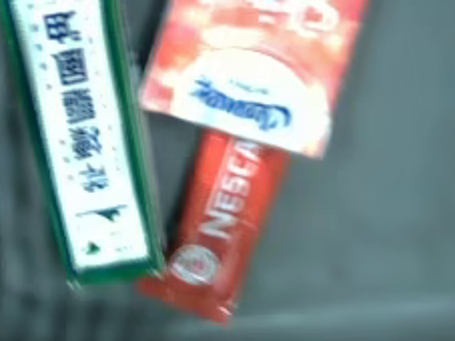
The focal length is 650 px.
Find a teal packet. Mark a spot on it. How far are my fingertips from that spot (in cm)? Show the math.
Where the fingertips would meet: at (189, 317), depth ≈ 9.5 cm
Teal packet: at (59, 1), depth ≈ 17.5 cm
Ahead = object depth − fingertip depth = 17.5 − 9.5 = 8.0 cm
Right of the fingertips ≈ -3.6 cm
Down from the fingertips ≈ -5.7 cm
Distance = √(ahead² + right² + down²) = √(8.0² + (-3.6)² + (-5.7)²) = 10.5 cm
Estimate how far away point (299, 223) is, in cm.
23.0
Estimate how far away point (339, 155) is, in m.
0.22
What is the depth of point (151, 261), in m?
0.20
